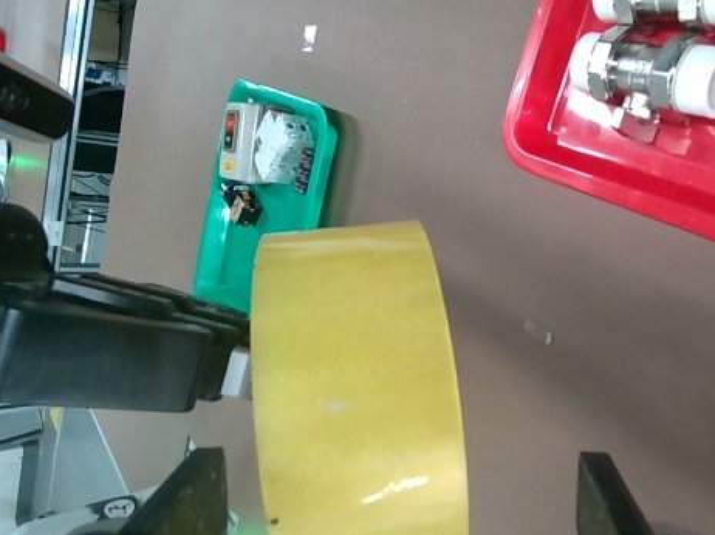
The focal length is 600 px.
Under 5.1 centimeters from my fingertips to the tape at (359, 402)?
yes
